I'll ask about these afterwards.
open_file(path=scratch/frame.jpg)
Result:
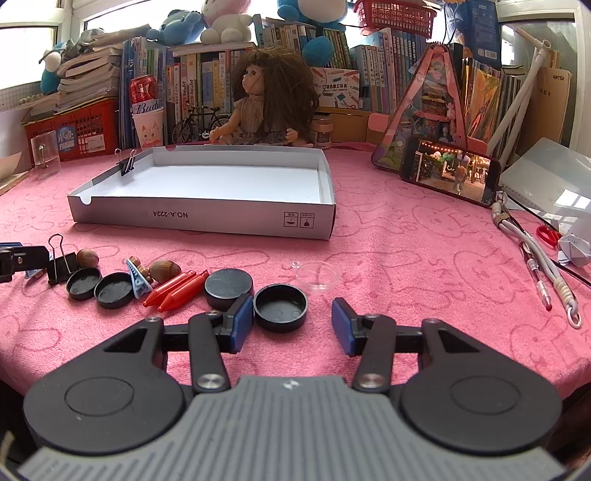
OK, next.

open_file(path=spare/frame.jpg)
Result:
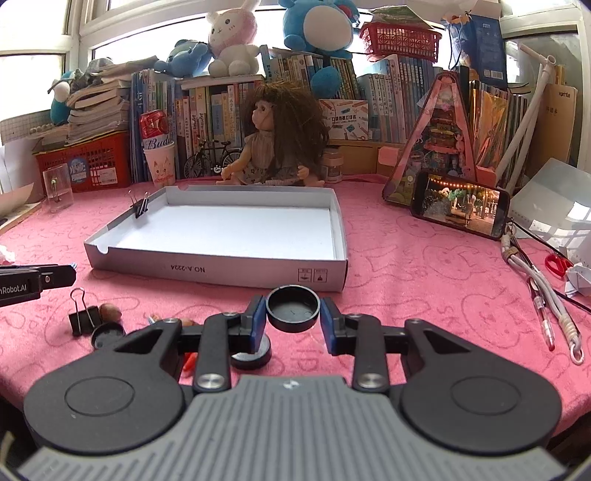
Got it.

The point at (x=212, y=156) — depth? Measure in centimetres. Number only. 64.3
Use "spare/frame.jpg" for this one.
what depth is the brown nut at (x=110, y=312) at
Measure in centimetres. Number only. 19.4
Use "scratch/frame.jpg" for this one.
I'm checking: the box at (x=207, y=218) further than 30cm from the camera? No
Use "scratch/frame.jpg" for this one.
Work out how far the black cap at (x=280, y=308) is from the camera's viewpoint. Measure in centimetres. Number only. 16.8
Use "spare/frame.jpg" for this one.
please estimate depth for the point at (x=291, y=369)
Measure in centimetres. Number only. 17.7
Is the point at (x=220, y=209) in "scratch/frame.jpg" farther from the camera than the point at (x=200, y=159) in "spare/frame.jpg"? No
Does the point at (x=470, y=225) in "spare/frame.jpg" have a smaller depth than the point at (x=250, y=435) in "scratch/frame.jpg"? No
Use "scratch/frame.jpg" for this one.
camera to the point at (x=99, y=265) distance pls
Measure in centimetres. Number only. 19.5
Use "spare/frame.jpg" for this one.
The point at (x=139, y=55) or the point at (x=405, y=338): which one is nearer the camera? point at (x=405, y=338)
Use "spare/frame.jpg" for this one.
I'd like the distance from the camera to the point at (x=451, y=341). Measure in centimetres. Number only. 7.0
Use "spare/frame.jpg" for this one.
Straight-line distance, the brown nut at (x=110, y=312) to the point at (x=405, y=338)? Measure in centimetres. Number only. 22.7
